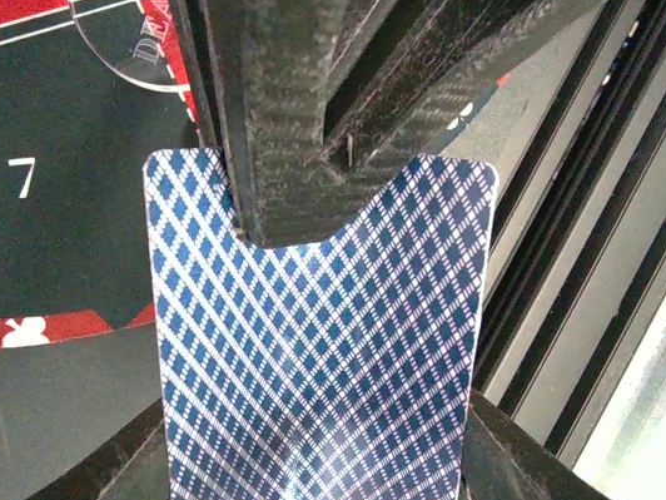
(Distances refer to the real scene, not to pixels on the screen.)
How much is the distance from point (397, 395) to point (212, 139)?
5.0 cm.
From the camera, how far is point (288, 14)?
4.1 cm.
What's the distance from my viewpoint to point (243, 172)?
6.0 cm.
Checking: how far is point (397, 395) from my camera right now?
8.1 cm.
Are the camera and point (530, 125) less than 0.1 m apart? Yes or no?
No.
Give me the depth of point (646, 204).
21.5 cm.
